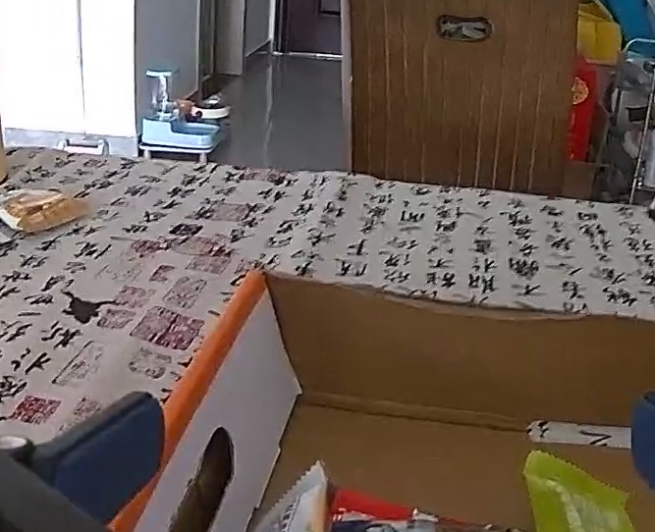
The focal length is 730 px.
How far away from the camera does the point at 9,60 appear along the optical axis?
264.5 cm

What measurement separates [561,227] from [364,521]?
36.9cm

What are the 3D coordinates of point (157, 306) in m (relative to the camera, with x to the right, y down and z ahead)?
(-0.099, 0.024, 0.421)

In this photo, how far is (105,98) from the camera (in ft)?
8.79

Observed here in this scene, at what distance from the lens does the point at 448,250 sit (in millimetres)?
510

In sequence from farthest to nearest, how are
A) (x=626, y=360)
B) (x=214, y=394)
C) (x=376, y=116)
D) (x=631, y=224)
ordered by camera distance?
(x=376, y=116), (x=631, y=224), (x=626, y=360), (x=214, y=394)

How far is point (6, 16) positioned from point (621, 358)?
2836mm

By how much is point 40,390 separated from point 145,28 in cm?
256.8

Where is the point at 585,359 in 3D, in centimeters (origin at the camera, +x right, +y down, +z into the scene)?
(11.4, 4.3, 31.2)

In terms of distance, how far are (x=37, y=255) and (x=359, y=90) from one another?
0.69 m

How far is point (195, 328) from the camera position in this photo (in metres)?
0.41

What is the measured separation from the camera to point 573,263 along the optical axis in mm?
500

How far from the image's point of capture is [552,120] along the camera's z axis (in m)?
1.12

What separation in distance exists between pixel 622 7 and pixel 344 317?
2408mm

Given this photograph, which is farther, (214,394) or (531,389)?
(531,389)

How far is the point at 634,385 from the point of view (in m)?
0.31

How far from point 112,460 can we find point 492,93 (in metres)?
1.06

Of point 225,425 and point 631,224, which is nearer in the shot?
point 225,425

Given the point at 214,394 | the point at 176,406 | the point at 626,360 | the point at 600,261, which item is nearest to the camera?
the point at 176,406

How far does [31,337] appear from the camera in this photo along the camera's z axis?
385 millimetres

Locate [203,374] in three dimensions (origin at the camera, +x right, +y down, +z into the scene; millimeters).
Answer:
(-44, 38, 254)

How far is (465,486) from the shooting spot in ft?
0.99

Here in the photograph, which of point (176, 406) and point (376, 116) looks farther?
point (376, 116)
